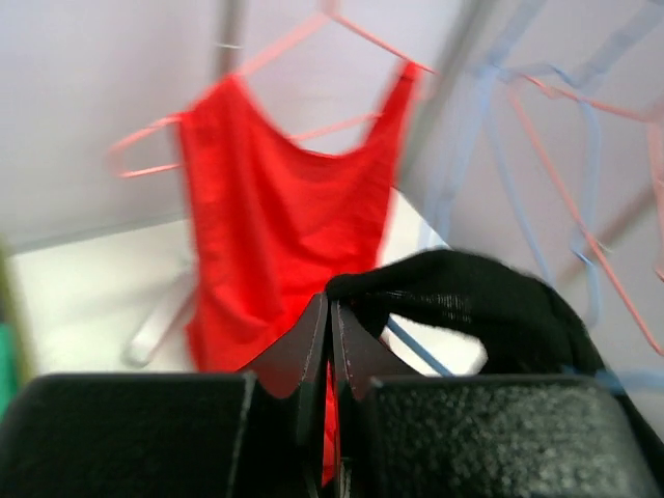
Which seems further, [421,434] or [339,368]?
[339,368]

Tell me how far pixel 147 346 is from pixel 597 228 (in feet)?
2.259

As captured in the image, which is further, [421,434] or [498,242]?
[498,242]

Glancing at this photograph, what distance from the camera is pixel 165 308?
21.36 inches

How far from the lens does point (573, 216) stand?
25.81 inches

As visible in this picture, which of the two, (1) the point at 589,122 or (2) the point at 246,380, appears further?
(1) the point at 589,122

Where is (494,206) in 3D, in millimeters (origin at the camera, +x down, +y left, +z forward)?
(-95, -313, 794)

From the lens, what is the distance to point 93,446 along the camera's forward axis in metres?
0.031

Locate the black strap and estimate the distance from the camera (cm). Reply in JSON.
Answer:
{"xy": [467, 301], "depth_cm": 13.8}

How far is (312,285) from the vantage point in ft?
1.879

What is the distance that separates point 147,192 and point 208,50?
9.31 inches

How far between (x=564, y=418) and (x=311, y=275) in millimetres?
537

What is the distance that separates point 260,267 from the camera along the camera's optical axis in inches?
17.85

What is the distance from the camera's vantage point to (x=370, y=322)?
0.143 metres

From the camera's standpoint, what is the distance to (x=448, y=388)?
0.033 meters

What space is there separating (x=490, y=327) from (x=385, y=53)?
0.663m

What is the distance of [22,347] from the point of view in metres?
0.323

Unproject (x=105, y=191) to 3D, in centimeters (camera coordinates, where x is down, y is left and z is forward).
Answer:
(-9.4, 33.5, 59.1)
